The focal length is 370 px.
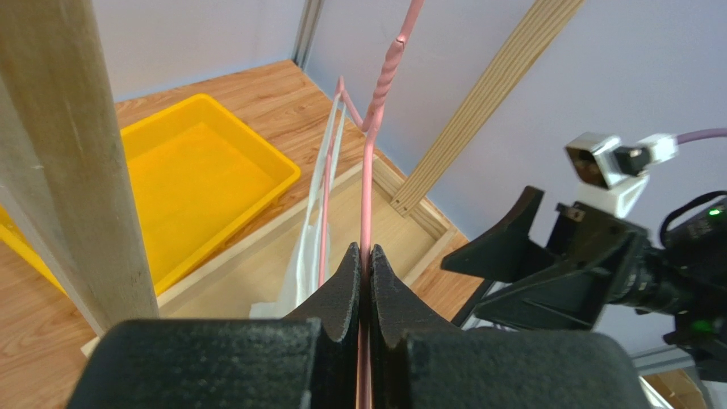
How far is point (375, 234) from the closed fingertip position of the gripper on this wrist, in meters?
0.57

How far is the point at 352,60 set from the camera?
2.812 ft

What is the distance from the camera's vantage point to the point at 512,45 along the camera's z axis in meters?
0.48

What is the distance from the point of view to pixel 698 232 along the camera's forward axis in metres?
0.28

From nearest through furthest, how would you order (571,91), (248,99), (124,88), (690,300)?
(690,300)
(571,91)
(124,88)
(248,99)

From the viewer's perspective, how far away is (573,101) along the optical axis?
573 mm

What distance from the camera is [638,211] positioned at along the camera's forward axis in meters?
0.60

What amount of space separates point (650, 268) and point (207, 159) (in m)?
0.67

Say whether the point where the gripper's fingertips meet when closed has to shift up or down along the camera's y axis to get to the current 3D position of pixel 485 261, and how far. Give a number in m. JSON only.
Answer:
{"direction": "down", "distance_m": 0.033}

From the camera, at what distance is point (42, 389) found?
426 mm

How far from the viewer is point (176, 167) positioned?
646 mm

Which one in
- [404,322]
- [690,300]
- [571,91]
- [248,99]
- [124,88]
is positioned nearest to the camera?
[404,322]

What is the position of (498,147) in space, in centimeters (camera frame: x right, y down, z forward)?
(24.5, -11.5, 69.4)

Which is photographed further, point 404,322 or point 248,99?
point 248,99

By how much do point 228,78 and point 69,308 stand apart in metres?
0.56

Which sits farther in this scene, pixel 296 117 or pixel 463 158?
pixel 296 117

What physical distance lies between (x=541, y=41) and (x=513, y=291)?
34.1cm

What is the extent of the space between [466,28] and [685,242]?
0.51m

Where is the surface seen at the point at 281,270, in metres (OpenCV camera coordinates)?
(-0.144, 0.103, 0.608)

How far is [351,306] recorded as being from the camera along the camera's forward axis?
87mm

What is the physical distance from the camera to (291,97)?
86.9 cm

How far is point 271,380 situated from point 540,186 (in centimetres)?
72.4

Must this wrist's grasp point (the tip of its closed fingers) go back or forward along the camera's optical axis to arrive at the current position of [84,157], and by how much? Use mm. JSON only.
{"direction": "back", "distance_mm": 86}

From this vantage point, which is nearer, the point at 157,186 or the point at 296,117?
the point at 157,186

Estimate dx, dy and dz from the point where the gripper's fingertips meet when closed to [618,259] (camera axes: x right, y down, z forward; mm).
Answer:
(178, 17, 110)

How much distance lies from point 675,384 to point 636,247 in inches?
72.48

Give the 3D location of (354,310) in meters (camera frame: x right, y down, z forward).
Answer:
(-0.003, 0.023, 0.084)
